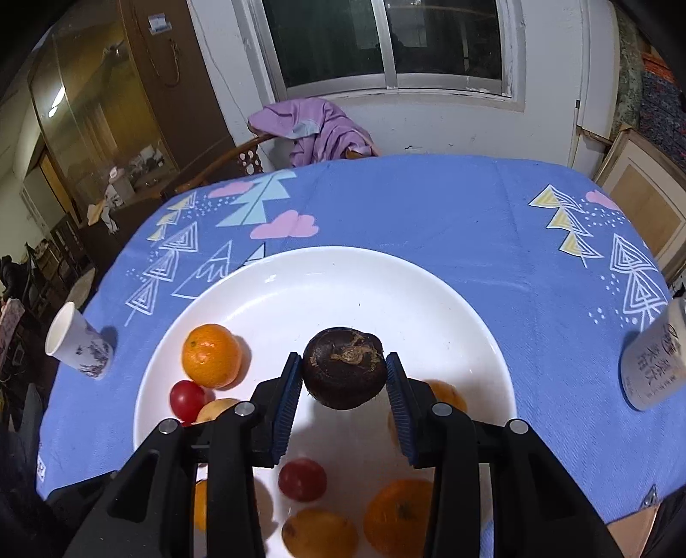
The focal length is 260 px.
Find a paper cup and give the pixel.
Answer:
(79,348)

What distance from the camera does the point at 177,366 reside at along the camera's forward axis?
17.9cm

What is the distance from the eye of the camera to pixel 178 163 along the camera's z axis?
0.818 metres

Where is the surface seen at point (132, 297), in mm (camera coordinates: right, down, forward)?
(-300, 7, 284)

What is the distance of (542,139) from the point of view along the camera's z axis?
78.0 cm

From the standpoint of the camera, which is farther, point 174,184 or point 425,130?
point 425,130

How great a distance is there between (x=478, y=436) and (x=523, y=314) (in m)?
0.152

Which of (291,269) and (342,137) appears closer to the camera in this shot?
(291,269)

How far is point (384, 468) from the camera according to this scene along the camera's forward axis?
0.129 meters

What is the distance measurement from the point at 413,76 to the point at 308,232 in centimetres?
109.0

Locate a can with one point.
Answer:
[656, 365]

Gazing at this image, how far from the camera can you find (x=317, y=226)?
28.4cm

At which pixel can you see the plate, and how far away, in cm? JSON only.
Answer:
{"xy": [429, 292], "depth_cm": 17.1}

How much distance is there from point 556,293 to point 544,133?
1146 mm

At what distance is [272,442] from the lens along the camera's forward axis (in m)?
0.067

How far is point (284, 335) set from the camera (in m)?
0.197

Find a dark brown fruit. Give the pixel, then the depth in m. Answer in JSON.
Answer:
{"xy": [343, 367], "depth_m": 0.110}

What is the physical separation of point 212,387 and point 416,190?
29.1 centimetres

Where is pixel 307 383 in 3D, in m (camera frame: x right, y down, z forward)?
(-0.017, 0.040, 0.113)

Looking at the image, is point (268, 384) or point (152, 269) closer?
point (268, 384)

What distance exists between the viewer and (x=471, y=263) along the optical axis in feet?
0.714
